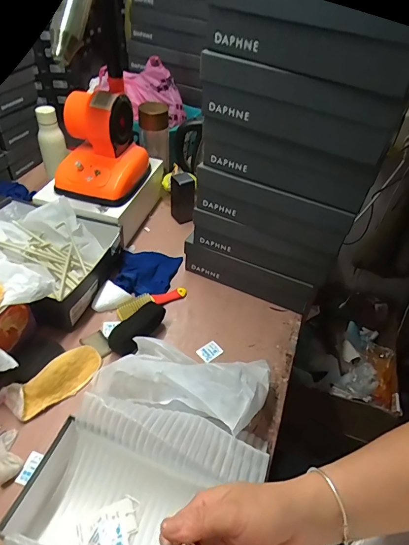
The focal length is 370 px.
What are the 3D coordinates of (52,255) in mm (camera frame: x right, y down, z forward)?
(-348, -39, 840)

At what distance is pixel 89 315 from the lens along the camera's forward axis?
768 mm

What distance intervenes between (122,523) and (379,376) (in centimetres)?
83.2

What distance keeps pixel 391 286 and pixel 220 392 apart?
0.887 meters

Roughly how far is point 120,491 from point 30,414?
0.203 metres

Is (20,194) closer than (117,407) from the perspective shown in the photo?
No

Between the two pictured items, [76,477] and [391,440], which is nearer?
[391,440]

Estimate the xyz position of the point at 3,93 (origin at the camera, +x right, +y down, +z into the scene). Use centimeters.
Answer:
(-53.8, -47.9, 97.8)

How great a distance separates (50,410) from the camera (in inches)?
24.94

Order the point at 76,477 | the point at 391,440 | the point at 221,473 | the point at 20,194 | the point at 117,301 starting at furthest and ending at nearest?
the point at 20,194, the point at 117,301, the point at 76,477, the point at 221,473, the point at 391,440

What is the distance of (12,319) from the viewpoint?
644mm

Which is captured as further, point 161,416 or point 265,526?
point 161,416

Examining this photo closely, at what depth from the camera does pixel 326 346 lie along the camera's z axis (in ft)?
4.121

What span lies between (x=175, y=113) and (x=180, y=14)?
250 millimetres

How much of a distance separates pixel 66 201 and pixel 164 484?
62.9 centimetres

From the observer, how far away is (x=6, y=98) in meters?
0.985

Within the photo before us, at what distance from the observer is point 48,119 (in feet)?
3.061

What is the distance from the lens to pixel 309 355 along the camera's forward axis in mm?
1282

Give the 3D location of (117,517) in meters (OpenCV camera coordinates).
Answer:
(-0.125, 0.349, 0.521)

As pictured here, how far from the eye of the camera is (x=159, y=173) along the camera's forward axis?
103.1 cm

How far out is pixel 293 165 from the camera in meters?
0.604

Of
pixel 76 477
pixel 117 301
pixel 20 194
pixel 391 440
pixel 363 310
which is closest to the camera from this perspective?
pixel 391 440

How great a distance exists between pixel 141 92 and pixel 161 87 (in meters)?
0.065
